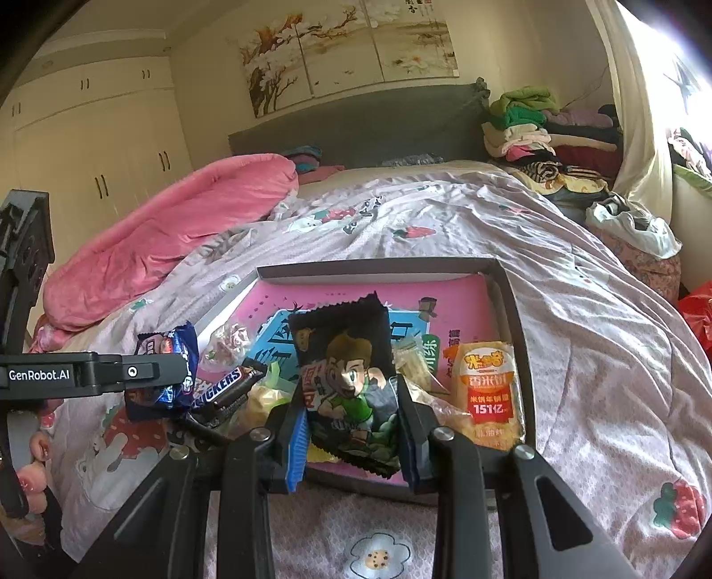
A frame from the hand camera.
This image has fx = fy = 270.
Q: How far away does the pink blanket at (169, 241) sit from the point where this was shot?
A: 60.2 centimeters.
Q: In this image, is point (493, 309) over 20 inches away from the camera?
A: No.
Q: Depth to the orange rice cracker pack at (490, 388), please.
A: 13.9 centimeters.
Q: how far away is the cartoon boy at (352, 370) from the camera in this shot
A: 9.2 centimeters.
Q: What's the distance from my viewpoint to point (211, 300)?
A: 34.4 centimeters.
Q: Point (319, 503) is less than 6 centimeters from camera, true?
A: No.
